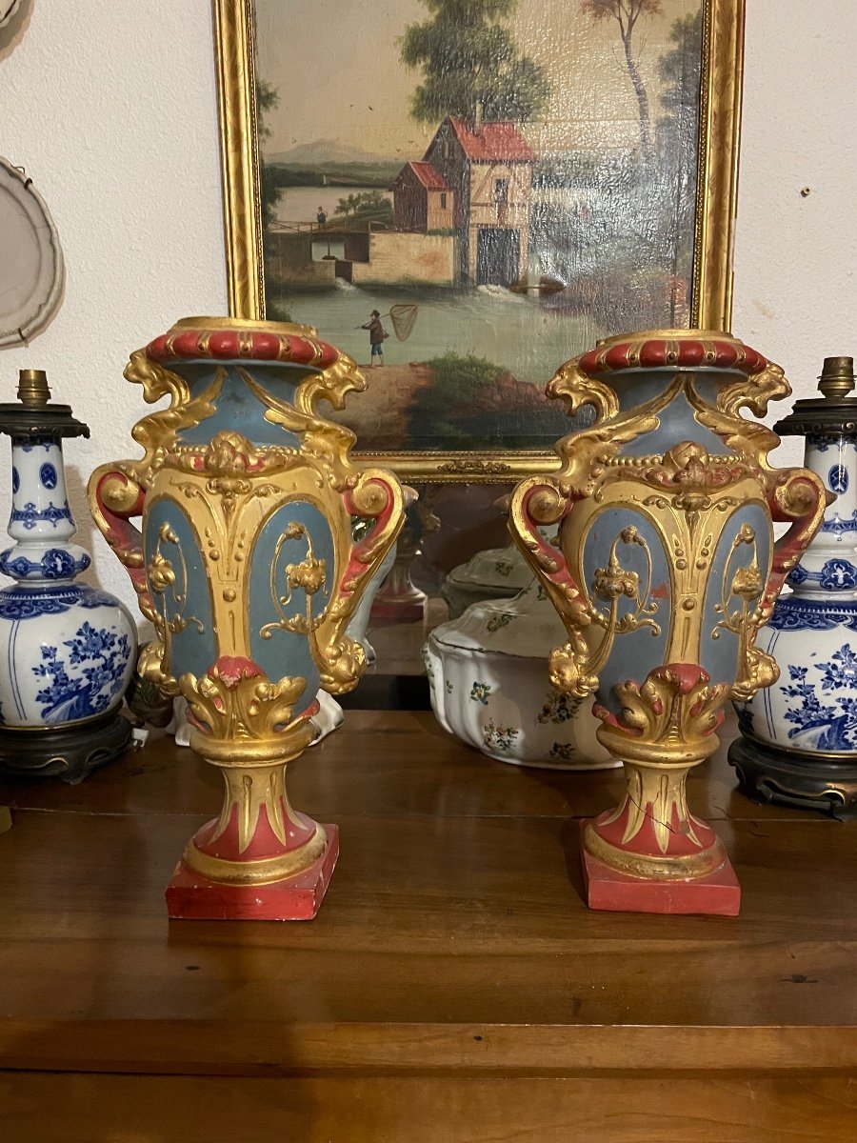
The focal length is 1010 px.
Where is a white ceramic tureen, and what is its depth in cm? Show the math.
Position in the image: (509, 685)
Edges: (457, 618), (576, 770)
Span in the image = √((576 − 457)² + (770 − 618)²) = 193 px
True span ≈ 17.2 cm
Depth = focal length × true span / span in the image = 1010 × 17.2 / 193 = 90.0 cm
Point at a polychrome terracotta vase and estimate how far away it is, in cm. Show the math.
Position in the image: (249, 583)
Edges: (240, 322), (258, 916)
Span in the image = √((258 − 240)² + (916 − 322)²) = 594 px
True span ≈ 39.9 cm
Depth = focal length × true span / span in the image = 1010 × 39.9 / 594 = 67.8 cm
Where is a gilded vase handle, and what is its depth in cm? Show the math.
Position in the image: (116, 520)
Edges: (107, 464), (148, 618)
Span in the image = √((148 − 107)² + (618 − 464)²) = 159 px
True span ≈ 11.0 cm
Depth = focal length × true span / span in the image = 1010 × 11.0 / 159 = 69.9 cm
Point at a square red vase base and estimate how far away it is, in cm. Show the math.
Position in the image: (252, 896)
Edges: (168, 908), (328, 880)
Span in the image = √((328 − 168)² + (908 − 880)²) = 162 px
True span ≈ 11.3 cm
Depth = focal length × true span / span in the image = 1010 × 11.3 / 162 = 70.5 cm
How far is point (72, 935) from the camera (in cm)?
68.5
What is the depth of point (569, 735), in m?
0.897
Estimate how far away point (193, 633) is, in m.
0.671
